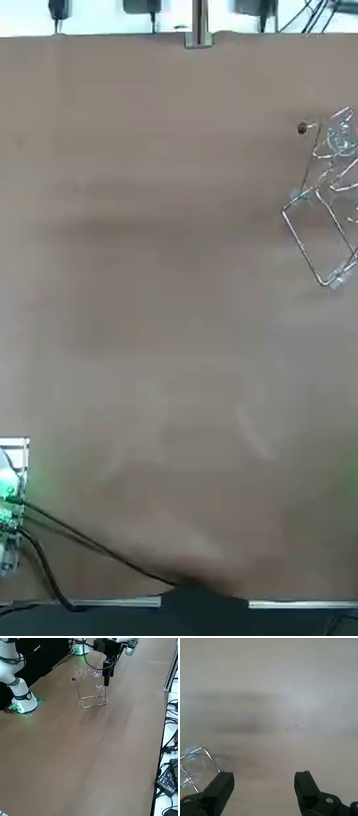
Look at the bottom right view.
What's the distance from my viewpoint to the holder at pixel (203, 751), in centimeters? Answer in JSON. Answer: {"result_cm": 52.0}
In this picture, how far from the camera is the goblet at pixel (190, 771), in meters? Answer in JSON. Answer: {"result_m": 0.534}
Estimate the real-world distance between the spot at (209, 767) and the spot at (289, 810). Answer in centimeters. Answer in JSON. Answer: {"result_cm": 36.0}
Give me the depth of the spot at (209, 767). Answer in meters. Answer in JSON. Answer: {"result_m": 0.532}
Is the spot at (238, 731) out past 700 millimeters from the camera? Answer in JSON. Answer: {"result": false}
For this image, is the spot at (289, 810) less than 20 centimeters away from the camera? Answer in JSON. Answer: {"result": false}
